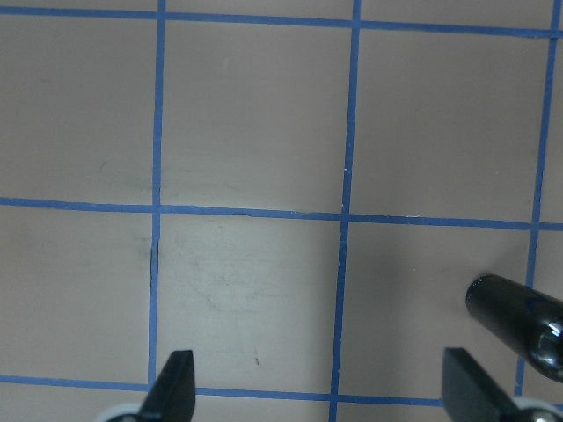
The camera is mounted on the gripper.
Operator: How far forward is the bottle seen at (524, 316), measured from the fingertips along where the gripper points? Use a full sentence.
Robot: The remaining forward travel before the fingers are even with the bottle seen at (524, 316) is 23.3 cm.
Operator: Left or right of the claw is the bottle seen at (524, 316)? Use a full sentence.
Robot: Measured against the claw, the bottle seen at (524, 316) lies right.
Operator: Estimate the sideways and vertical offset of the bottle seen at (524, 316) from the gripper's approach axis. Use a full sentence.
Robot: The sideways and vertical offset from the gripper's axis to the bottle seen at (524, 316) is 22.5 cm to the right and 7.1 cm down.
